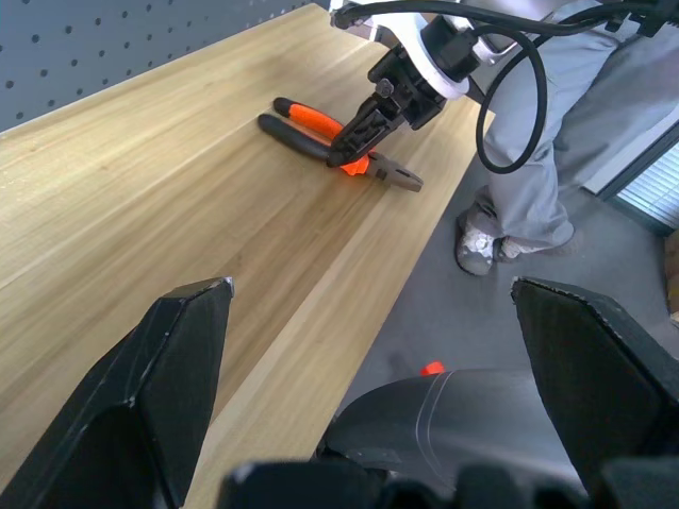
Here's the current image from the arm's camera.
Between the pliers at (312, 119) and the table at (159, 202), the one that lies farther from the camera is the pliers.
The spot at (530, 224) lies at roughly 104.4 cm from the camera.
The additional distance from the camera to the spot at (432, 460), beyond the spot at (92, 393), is 27.1 cm.
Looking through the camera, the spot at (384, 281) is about 31.2 cm away.
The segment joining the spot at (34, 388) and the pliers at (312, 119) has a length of 28.9 cm.
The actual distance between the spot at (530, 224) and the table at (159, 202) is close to 96.6 cm.
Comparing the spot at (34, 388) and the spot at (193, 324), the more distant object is the spot at (34, 388).
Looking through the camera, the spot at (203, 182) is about 30.9 cm away.
